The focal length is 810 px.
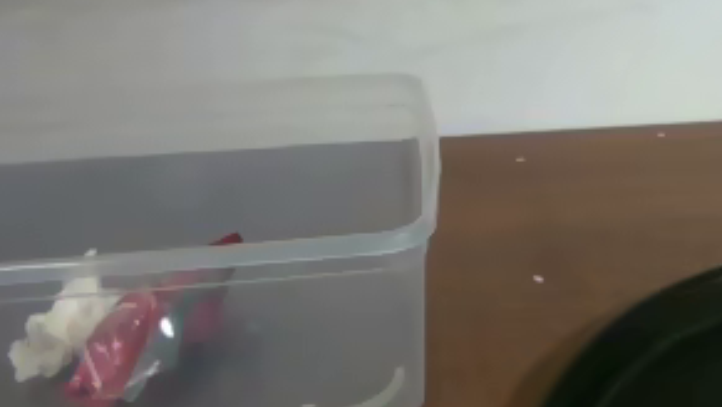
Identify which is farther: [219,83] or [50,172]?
[219,83]

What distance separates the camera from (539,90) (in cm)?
60.8

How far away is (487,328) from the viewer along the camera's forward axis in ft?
1.332

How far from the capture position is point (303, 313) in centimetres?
32.1

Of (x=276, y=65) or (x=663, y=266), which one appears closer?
(x=663, y=266)

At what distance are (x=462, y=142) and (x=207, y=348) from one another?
1.103ft

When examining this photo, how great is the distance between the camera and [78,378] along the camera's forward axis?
13.38 inches

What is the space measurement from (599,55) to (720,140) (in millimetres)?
113

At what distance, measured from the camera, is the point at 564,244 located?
470mm

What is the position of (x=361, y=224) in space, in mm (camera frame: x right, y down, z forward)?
(2, 13, 490)

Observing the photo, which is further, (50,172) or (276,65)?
(276,65)

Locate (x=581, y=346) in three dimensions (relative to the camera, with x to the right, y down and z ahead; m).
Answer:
(0.109, 0.070, 0.384)

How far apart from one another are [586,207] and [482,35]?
0.161 meters

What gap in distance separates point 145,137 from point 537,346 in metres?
0.258

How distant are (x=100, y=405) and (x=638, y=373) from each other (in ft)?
0.763

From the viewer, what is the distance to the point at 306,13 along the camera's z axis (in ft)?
1.950

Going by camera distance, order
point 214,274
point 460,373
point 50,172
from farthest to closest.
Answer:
point 50,172, point 460,373, point 214,274

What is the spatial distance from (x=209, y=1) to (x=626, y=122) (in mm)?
321

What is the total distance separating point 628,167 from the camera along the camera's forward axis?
0.552m

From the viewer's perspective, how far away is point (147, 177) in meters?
0.490

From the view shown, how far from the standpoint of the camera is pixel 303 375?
33.9 cm

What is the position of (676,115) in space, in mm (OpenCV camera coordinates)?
(249, -70, 609)

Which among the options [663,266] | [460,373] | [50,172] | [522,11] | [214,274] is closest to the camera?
[214,274]
